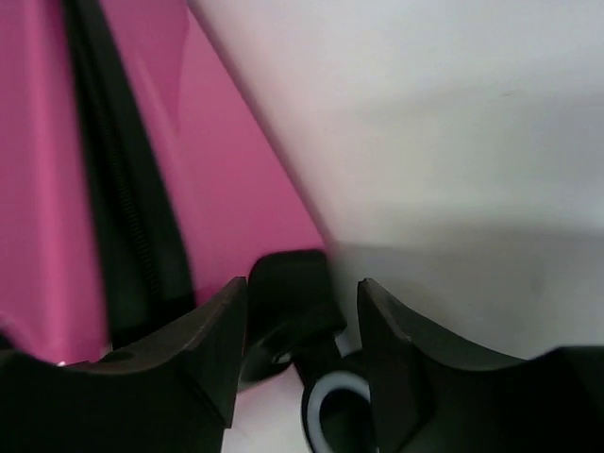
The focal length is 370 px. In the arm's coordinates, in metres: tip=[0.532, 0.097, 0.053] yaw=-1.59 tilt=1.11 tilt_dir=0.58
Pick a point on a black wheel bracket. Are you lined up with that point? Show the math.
Black wheel bracket: at (284, 277)
Where the gripper would land if it went straight down: (382, 272)
Error right in the image ≈ -0.029 m
Error up in the image ≈ -0.002 m
Image right, in the arm's axes = (cos(yaw), sin(yaw)) = (cos(-1.59), sin(-1.59)) = (-0.019, -1.000)
Image up, in the arm's axes = (-sin(yaw), cos(yaw)) = (1.000, -0.019)
Move = error right × image right + error up × image up = -0.029 × (-0.019, -1.000) + (-0.002) × (1.000, -0.019) = (-0.001, 0.029) m
Target = tip + move = (0.532, 0.097) + (-0.001, 0.029) = (0.531, 0.126) m
Distance to move = √((-0.001)² + 0.029²) = 0.029 m
Lined up (within 0.02 m)? 0.029 ≥ 0.02, so no
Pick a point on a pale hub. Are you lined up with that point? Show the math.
Pale hub: at (330, 407)
Where the gripper would land if it went straight down: (382, 272)
Error right in the image ≈ -0.004 m
Error up in the image ≈ -0.058 m
Image right, in the arm's axes = (cos(yaw), sin(yaw)) = (cos(-1.59), sin(-1.59)) = (-0.019, -1.000)
Image up, in the arm's axes = (-sin(yaw), cos(yaw)) = (1.000, -0.019)
Move = error right × image right + error up × image up = -0.004 × (-0.019, -1.000) + (-0.058) × (1.000, -0.019) = (-0.058, 0.005) m
Target = tip + move = (0.532, 0.097) + (-0.058, 0.005) = (0.474, 0.102) m
Distance to move = √((-0.058)² + 0.005²) = 0.058 m
Lined up (within 0.02 m)? 0.058 ≥ 0.02, so no
